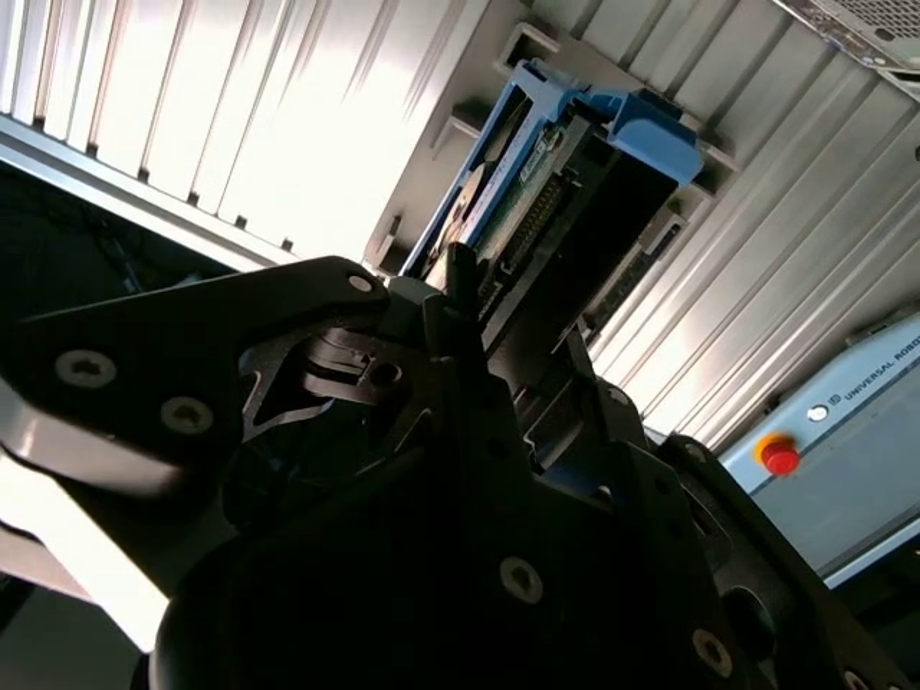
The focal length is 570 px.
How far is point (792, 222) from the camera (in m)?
0.447
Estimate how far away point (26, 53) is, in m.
0.399
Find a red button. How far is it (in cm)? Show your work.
Pixel: (781, 459)
Opposite edges: (767, 445), (793, 470)
Size in the image = √((793 - 767)² + (470 - 445)²) = 36 px
Physical size ≈ 3.1 cm
Depth = focal length × physical size / size in the image = 570 × 3.1 / 36 = 49.1 cm
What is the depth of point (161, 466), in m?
0.065
